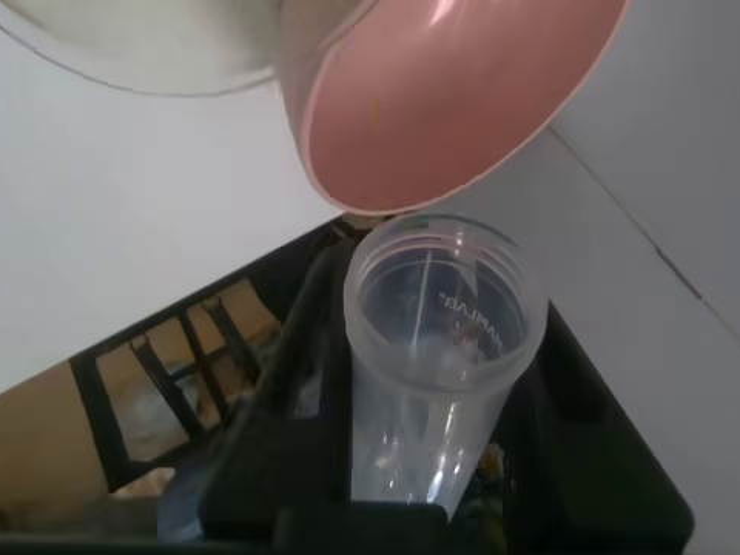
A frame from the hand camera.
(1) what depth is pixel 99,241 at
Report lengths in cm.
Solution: 27.1 cm.
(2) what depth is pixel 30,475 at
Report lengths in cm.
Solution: 174.1 cm.
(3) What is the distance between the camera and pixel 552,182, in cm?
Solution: 42.6 cm.
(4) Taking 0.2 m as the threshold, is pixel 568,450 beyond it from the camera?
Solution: No.
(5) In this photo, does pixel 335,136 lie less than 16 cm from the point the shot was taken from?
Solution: No.
